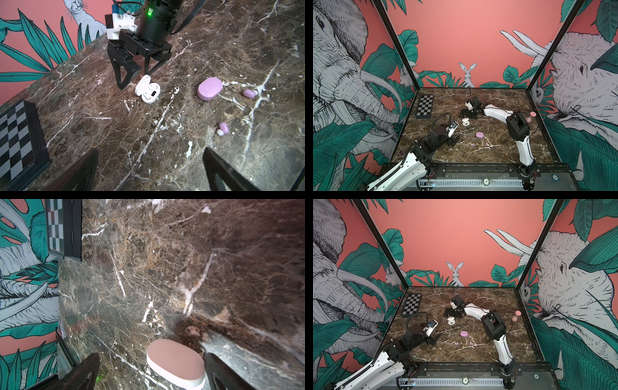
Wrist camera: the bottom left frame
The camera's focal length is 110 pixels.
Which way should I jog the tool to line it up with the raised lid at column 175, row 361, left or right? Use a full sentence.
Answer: To grasp the raised lid at column 175, row 361, the jaws have to slide right.
